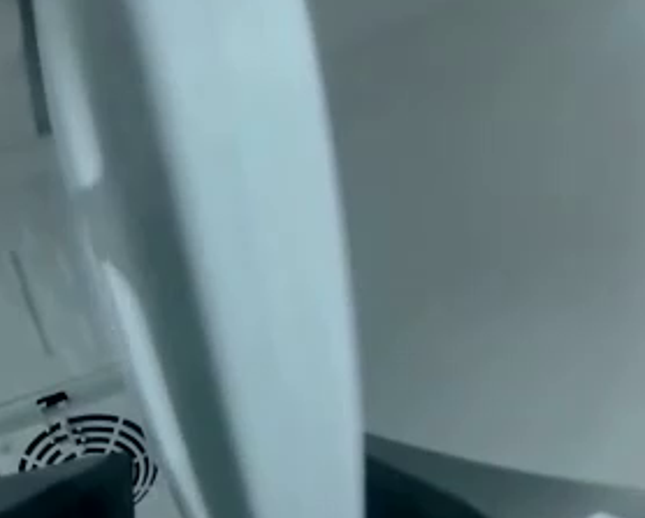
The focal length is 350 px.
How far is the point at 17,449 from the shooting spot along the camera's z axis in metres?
0.106

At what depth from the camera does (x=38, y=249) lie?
110mm

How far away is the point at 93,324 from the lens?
0.130 meters

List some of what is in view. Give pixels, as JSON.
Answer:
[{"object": "white shelf", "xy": [184, 189]}]

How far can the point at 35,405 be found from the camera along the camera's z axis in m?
0.112
